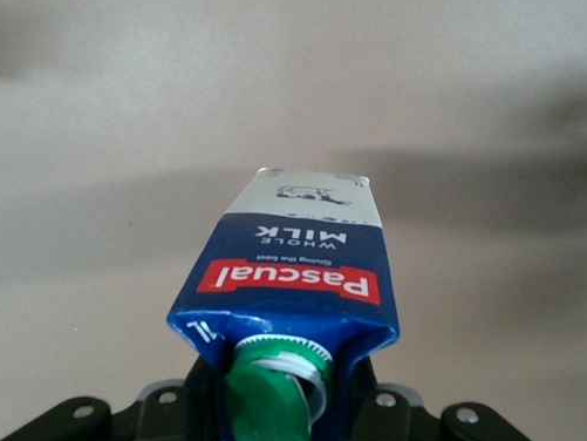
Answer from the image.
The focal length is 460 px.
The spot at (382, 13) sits 432 millimetres from the camera.
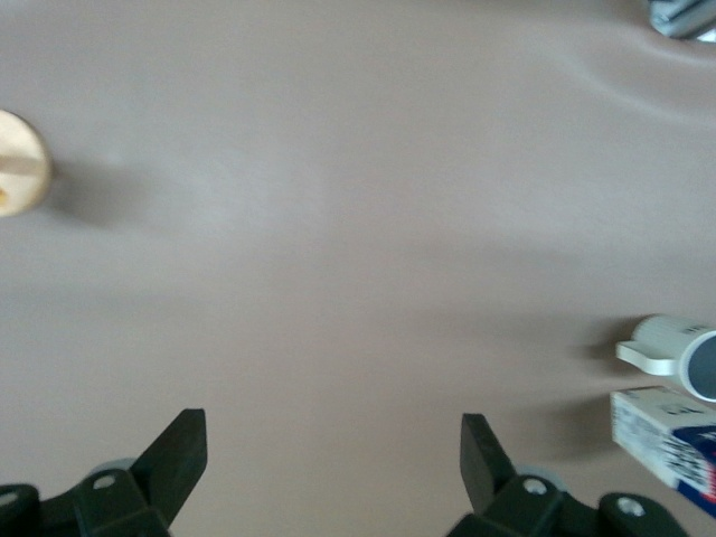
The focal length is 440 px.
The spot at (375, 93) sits 529 millimetres from the camera.
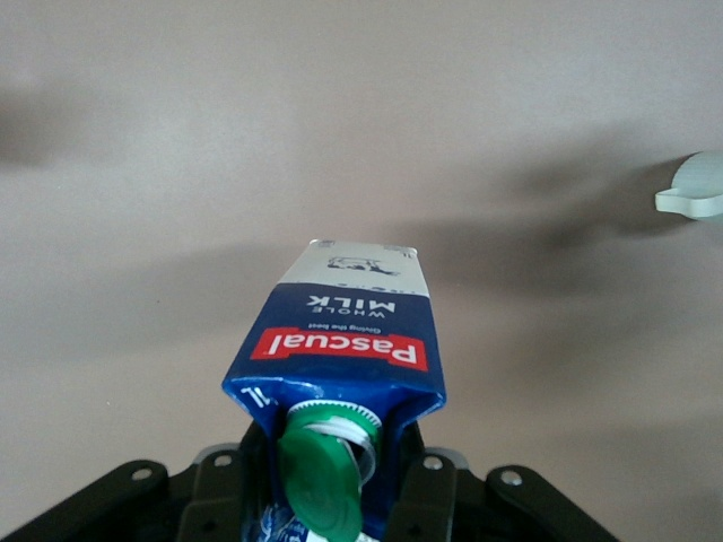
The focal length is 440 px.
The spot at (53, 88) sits 451 millimetres from the camera.
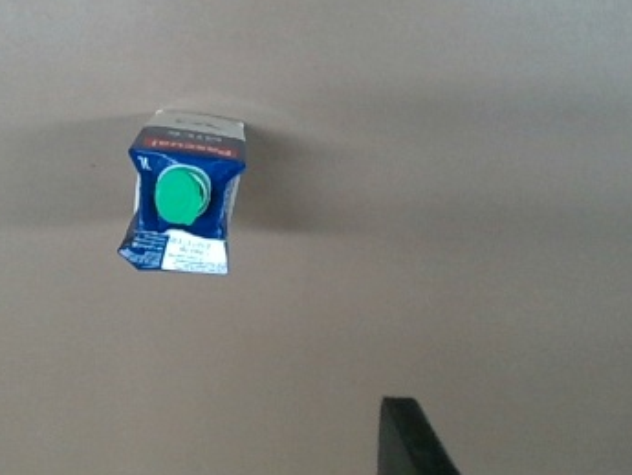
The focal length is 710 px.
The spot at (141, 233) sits 413 millimetres from the camera.
